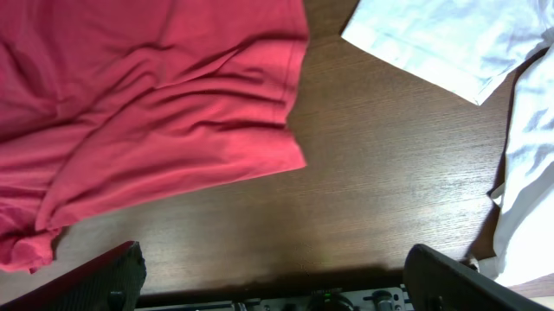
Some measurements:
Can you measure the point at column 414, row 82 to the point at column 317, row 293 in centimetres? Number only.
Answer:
30.7
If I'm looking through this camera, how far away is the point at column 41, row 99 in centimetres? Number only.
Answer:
40.1
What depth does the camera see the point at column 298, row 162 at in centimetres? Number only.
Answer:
36.5
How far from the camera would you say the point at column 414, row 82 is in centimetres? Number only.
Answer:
32.0
